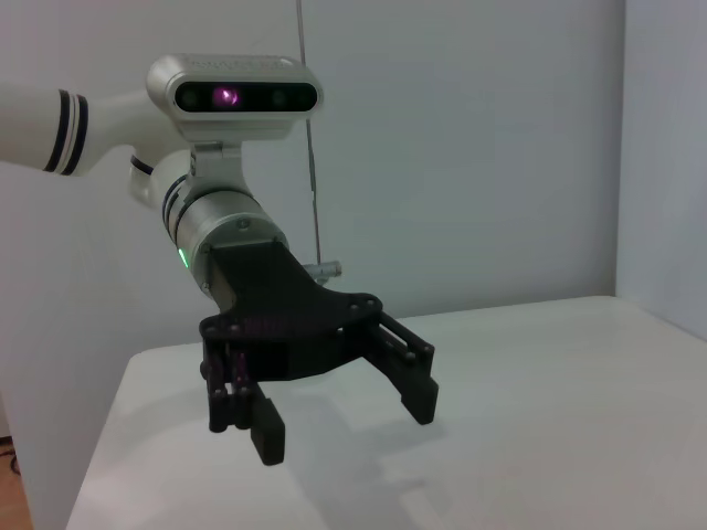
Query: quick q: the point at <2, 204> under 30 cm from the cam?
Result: No.
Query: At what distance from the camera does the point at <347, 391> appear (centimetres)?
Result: 64.8
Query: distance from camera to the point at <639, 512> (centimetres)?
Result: 45.1
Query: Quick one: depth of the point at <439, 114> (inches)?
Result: 30.3
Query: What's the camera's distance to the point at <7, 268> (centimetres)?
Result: 75.9
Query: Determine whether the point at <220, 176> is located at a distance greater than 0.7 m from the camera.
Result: No.
